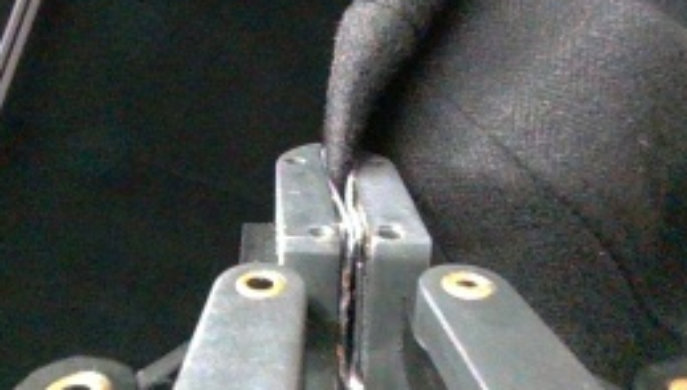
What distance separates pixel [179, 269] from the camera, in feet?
4.4 feet
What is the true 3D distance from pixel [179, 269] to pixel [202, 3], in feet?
2.0 feet
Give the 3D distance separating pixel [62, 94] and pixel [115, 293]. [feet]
1.5 feet
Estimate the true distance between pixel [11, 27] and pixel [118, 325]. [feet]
2.3 feet
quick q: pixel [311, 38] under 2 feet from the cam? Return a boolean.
false
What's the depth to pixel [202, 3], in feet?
3.9 feet
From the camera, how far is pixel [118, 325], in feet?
4.3 feet
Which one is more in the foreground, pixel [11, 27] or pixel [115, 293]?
pixel [11, 27]
